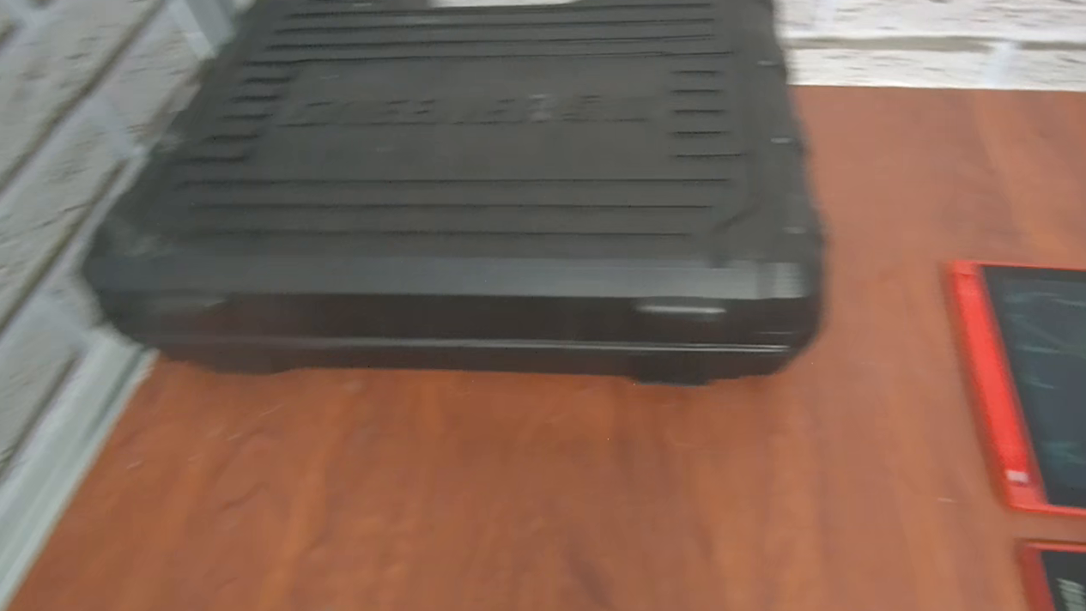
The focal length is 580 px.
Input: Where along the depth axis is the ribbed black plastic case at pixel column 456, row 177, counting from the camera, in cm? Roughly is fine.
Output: I'd estimate 29 centimetres.
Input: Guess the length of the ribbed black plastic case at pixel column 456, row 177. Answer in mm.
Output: Roughly 351 millimetres.
